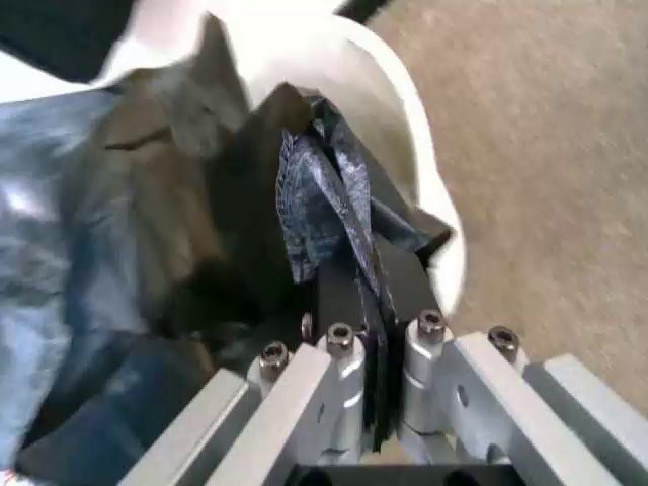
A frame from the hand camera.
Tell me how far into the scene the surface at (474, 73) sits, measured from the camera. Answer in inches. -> Its depth is about 17.4 in.
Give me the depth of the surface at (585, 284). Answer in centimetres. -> 35.4 cm, roughly.
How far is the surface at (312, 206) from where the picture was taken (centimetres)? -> Its depth is about 12.1 cm.
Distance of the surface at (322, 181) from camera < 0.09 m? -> no
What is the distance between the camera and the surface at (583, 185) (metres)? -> Maybe 0.362 m.
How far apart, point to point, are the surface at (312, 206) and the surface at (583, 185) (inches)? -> Approximately 15.0 in.
